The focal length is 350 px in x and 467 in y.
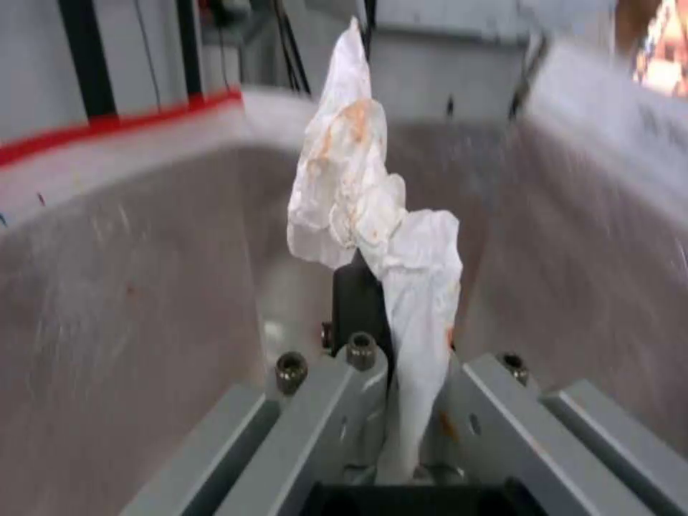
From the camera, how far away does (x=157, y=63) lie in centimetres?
97.4

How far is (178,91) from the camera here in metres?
1.102

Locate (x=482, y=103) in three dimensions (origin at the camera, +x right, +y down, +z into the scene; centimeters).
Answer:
(110.2, -95.6, 275.8)

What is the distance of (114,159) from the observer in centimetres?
19.8

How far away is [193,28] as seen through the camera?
1.078 m

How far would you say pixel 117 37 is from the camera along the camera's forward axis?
2.669 ft

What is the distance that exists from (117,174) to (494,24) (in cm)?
278.5

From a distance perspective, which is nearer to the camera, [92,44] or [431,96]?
[92,44]

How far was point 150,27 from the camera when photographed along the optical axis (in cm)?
92.4

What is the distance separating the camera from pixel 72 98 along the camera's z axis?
71.2 cm

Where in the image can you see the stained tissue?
[373,223]

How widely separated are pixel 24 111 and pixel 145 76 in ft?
1.182

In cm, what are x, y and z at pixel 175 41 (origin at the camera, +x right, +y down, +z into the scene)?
(-52.5, -51.1, 105.4)

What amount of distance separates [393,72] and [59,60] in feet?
7.634

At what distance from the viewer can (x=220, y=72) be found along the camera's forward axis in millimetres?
1607

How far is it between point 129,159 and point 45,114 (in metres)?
0.659
